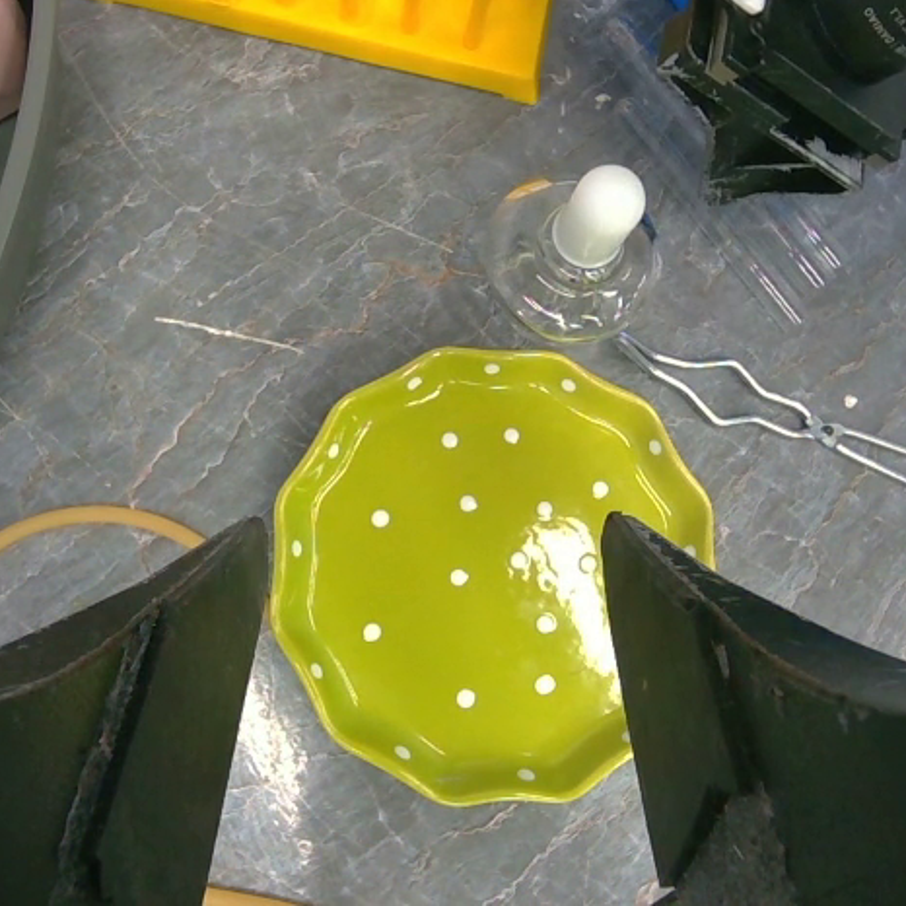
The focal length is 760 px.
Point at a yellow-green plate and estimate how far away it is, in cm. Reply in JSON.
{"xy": [442, 623], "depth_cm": 33.1}
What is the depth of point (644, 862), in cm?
33.0
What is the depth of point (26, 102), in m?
0.300
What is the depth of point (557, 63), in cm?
40.3
